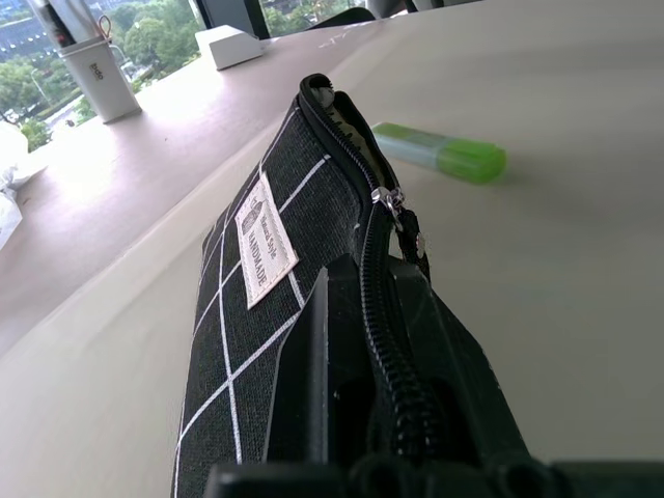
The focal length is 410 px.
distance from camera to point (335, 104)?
144 millimeters

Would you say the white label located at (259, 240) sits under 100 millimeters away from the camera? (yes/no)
No

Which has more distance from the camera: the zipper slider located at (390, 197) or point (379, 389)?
The zipper slider located at (390, 197)

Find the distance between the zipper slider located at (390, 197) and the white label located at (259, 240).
67 millimeters

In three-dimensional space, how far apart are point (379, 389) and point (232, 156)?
318 millimeters

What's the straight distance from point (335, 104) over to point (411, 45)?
413 millimeters

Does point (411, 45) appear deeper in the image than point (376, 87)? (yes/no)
Yes

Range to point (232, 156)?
349 millimeters

